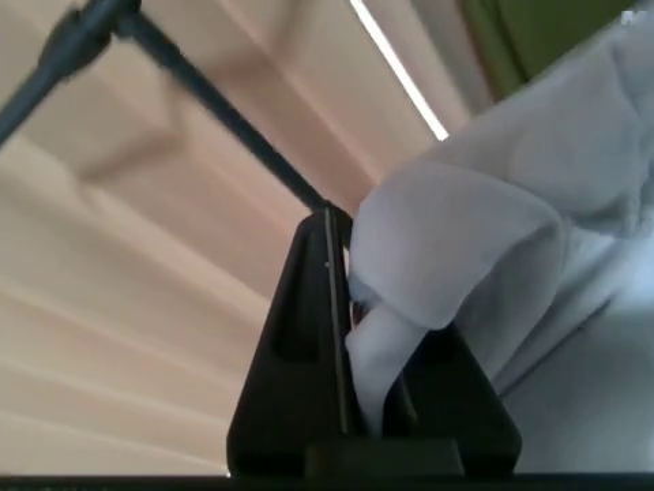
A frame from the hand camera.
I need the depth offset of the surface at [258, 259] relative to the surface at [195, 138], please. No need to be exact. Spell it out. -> One hundred sixty-five millimetres.
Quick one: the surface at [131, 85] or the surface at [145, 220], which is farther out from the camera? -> The surface at [145, 220].
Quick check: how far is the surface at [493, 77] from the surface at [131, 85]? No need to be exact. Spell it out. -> Four hundred fifty-four millimetres.
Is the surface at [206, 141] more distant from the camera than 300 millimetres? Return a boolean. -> True
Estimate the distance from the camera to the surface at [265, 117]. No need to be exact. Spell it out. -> Five hundred sixty millimetres.
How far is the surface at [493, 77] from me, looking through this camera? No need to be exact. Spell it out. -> Five hundred ninety-nine millimetres.
